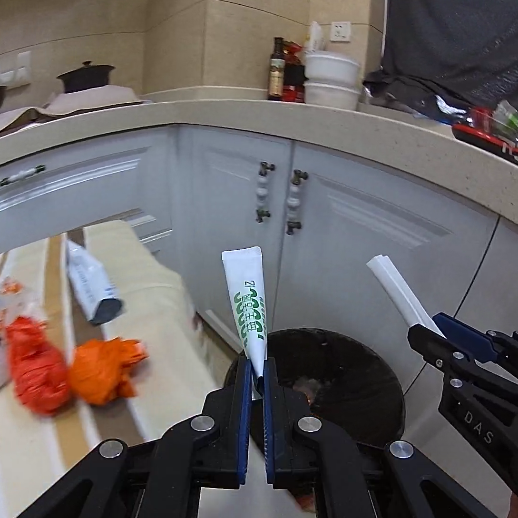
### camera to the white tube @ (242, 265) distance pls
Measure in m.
roughly 0.167 m

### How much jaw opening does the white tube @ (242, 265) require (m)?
roughly 0.016 m

